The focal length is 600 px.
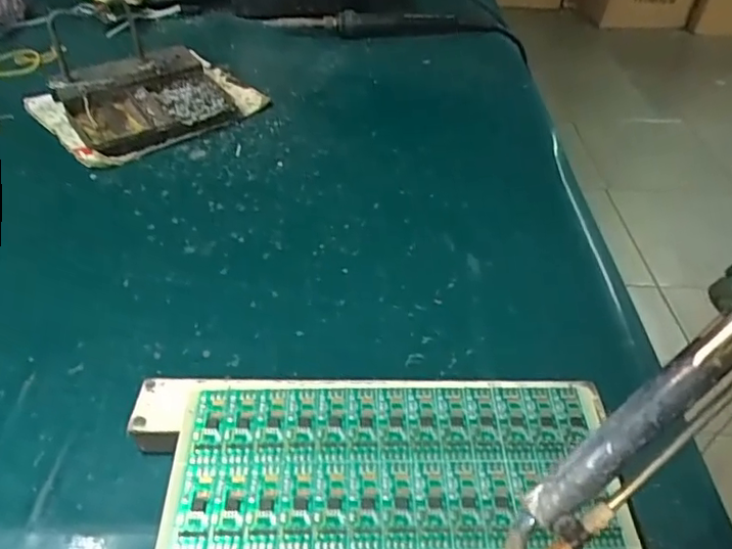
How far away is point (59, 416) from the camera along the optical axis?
27.1 centimetres

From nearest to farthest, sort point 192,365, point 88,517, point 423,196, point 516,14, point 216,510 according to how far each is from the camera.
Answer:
point 216,510 < point 88,517 < point 192,365 < point 423,196 < point 516,14

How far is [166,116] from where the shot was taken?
0.45m

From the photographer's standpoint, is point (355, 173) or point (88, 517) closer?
point (88, 517)

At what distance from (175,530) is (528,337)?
0.20 metres

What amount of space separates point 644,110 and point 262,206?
6.357 ft

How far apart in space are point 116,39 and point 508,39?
37.1 cm

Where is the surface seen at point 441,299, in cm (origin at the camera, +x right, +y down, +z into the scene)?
(4.1, 1.4, 33.3)

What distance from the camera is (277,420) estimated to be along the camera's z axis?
239mm

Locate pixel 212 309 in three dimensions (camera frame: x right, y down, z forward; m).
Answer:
(-0.082, 0.018, 0.320)

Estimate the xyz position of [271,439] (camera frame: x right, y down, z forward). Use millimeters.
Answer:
(-37, 64, 234)

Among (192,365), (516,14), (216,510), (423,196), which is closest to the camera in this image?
(216,510)

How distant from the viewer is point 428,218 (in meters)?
0.39

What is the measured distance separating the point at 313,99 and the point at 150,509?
34.8 centimetres

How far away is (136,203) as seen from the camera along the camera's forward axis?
384 mm

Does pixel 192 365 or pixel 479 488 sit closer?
pixel 479 488

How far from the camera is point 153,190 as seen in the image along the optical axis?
1.300 ft

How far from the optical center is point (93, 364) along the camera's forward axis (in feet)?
0.96

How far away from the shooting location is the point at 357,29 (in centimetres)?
57.0

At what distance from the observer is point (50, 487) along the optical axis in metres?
0.25

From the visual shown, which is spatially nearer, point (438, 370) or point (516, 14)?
point (438, 370)

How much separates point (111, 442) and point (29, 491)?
35 mm
